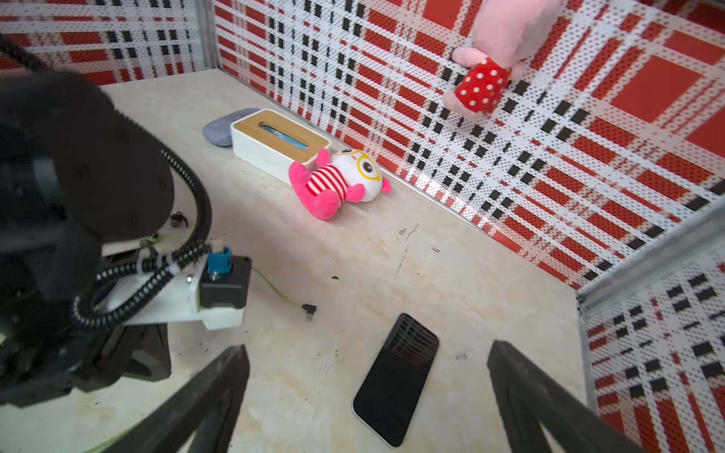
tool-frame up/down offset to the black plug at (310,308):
18.1 centimeters down
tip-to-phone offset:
2.9 centimeters to the right / 23.8 centimeters down / 13.6 centimeters forward
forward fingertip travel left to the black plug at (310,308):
21.4 centimeters
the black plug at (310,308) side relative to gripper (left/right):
Left
